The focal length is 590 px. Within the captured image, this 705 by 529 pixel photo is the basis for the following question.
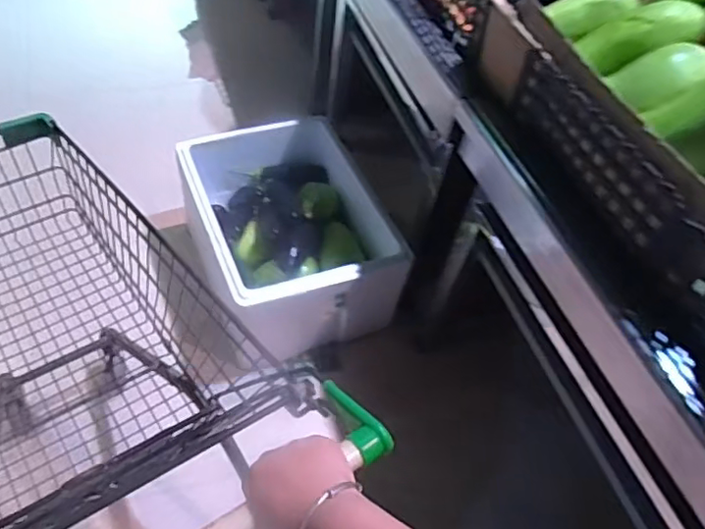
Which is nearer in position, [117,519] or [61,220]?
[61,220]

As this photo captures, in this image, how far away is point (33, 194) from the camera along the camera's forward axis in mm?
1032

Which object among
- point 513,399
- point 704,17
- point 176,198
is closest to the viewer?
point 704,17

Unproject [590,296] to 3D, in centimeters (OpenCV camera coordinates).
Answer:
(34.0, 4.9, 89.3)

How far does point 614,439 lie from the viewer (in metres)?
0.931

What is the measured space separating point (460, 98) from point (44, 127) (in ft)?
2.383

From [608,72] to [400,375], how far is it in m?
0.878

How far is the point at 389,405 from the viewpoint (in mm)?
1574

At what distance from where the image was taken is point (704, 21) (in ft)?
3.155

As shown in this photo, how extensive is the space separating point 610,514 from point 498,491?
251 millimetres

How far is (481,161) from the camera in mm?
1120

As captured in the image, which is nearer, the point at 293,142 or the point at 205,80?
the point at 293,142

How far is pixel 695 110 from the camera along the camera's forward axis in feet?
2.680

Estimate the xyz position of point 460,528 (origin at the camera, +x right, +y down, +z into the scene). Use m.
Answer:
(0.270, 0.668, 1.478)

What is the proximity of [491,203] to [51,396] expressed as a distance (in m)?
0.859

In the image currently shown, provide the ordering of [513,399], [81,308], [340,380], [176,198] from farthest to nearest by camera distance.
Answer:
[176,198] > [340,380] > [513,399] > [81,308]

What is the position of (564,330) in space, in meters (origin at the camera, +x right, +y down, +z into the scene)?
(0.337, 0.109, 0.989)

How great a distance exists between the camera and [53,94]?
2327 mm

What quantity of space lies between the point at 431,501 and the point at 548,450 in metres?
0.337

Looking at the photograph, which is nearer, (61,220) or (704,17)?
(704,17)

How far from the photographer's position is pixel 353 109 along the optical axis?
7.455 ft

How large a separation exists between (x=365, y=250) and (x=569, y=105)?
738mm

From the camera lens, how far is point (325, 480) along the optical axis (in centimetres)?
45.1
